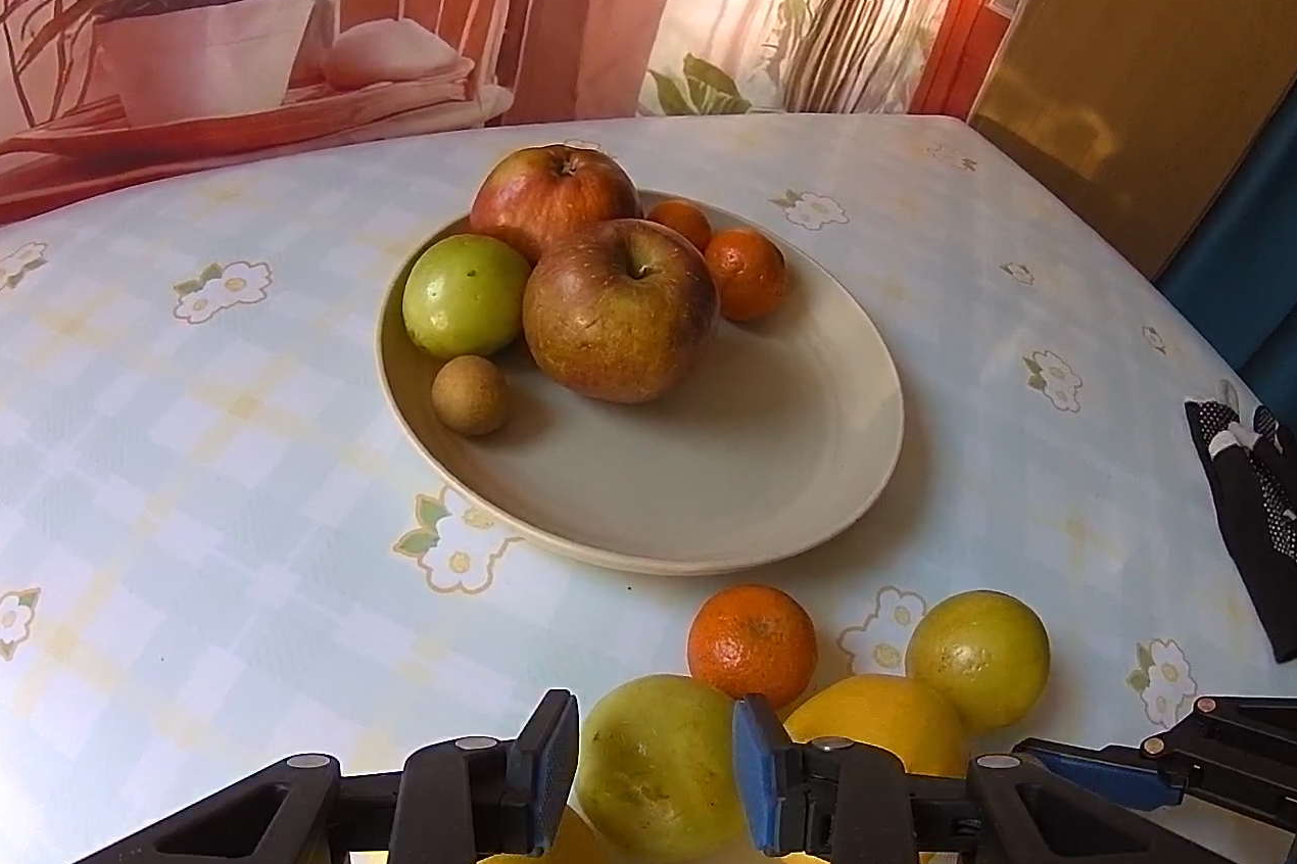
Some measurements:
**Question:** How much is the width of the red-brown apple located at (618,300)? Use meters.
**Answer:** 0.062 m

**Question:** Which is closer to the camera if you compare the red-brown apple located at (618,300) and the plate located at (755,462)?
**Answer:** the red-brown apple

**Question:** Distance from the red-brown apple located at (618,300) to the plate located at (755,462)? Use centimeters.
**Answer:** 8.3 cm

